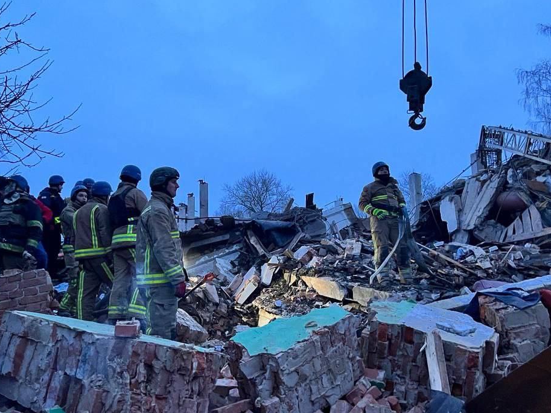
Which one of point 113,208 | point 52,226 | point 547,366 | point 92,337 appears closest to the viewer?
point 92,337

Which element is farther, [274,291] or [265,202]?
[265,202]

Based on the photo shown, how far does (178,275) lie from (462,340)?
249 cm

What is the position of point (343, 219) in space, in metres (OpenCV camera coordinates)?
(1.83, 0.35, 15.93)

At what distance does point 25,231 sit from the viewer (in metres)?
6.35

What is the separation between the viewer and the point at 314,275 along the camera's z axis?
9.89m

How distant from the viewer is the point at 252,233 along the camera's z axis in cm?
1220

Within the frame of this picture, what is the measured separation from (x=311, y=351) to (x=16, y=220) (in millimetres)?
3614

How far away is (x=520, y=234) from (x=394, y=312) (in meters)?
8.07

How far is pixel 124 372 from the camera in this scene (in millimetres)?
3652

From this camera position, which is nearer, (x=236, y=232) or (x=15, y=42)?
(x=15, y=42)

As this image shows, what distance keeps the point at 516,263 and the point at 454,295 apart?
2.59m

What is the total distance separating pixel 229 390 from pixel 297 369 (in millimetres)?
532

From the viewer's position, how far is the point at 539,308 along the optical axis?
19.5ft

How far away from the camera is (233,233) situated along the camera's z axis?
484 inches

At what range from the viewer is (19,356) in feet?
13.9

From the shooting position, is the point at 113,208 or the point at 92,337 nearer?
the point at 92,337

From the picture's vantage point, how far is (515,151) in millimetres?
15995

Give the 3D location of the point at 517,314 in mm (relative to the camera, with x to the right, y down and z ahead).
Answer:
(2320, 1034, 5780)

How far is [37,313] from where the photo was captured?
4598 millimetres

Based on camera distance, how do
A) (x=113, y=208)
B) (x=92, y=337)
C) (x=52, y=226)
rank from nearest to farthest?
(x=92, y=337)
(x=113, y=208)
(x=52, y=226)

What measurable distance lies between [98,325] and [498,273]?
300 inches

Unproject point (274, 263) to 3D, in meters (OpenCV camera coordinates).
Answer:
(-0.02, 1.01, 10.50)
